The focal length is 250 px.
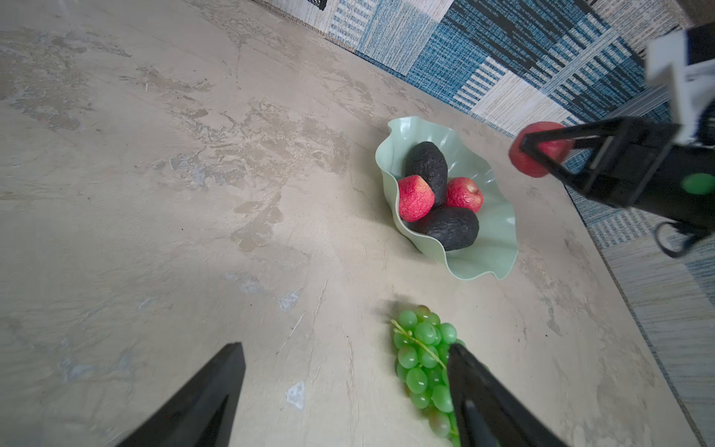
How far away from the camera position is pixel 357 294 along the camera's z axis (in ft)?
0.88

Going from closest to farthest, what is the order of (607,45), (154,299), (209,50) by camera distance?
(154,299), (209,50), (607,45)

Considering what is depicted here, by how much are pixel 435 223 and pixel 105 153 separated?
34.0cm

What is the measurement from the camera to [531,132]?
0.27 metres

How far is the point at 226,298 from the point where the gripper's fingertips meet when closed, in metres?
0.15

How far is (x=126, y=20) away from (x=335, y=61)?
0.978 ft

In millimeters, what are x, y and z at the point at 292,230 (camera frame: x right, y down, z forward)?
(-55, 14, 268)

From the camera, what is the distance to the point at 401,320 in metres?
0.25

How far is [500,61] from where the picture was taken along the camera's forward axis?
559mm

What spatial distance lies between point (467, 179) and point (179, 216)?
1.184 feet

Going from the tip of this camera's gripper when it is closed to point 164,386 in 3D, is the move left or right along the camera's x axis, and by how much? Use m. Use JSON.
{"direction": "left", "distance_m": 0.123}

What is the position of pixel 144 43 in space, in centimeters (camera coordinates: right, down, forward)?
(-23.4, -18.9, 29.3)

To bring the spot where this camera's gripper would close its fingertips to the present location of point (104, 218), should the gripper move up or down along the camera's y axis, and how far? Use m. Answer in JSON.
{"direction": "up", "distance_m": 0.049}

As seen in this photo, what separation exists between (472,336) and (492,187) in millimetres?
213

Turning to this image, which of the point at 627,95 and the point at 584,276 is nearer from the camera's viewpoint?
the point at 584,276

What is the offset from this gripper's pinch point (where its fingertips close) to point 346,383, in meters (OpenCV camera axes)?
(0.002, 0.088, 0.129)

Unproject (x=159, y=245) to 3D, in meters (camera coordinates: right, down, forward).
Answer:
(-0.154, 0.023, 0.208)

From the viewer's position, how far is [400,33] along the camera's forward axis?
0.51 metres

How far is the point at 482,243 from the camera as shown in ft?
1.16

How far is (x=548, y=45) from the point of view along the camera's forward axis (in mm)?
536

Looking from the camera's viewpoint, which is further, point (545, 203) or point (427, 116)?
point (545, 203)

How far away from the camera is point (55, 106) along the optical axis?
8.68 inches

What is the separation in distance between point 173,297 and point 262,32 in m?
0.40

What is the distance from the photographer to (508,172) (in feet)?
1.90

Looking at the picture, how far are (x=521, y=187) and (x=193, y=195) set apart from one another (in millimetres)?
642

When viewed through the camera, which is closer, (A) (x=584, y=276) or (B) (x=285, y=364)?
(B) (x=285, y=364)

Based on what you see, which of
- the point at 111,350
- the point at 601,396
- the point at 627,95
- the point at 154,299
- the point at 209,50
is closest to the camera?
the point at 111,350
